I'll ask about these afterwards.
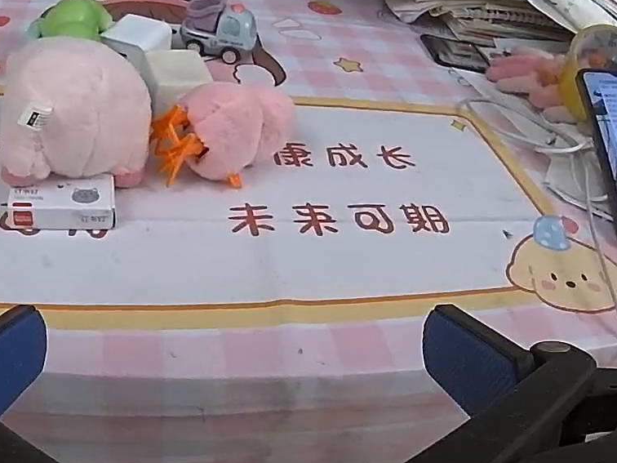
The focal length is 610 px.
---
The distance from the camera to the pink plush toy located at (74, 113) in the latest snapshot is 0.28 m.
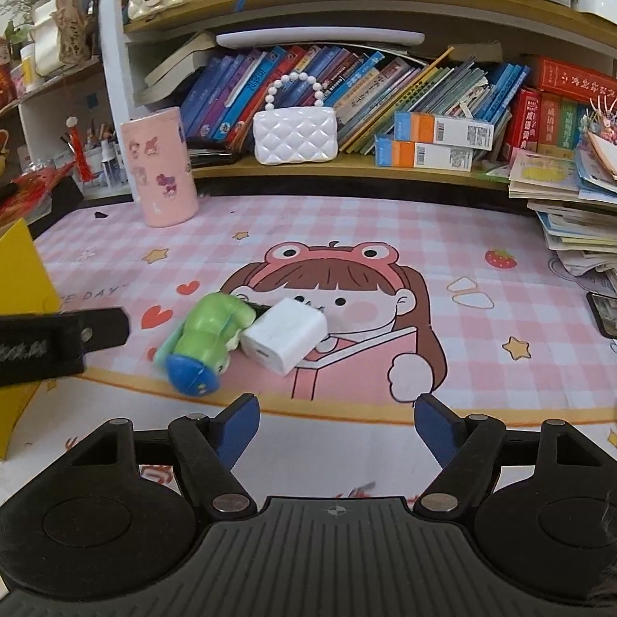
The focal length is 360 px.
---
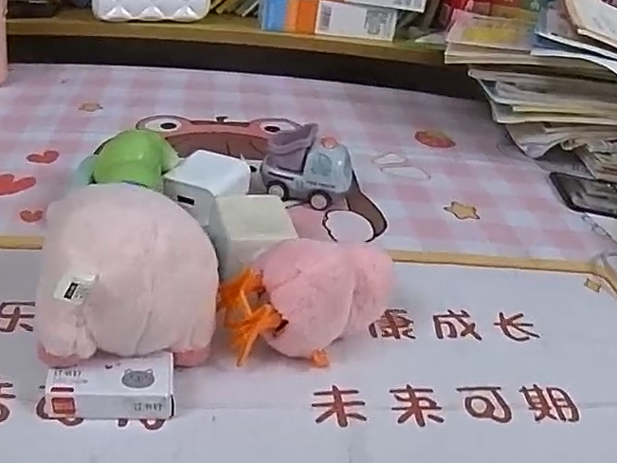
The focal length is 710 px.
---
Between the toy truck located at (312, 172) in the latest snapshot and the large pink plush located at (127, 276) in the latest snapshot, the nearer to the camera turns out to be the large pink plush.
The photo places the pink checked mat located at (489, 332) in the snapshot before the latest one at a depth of 0.27 m.
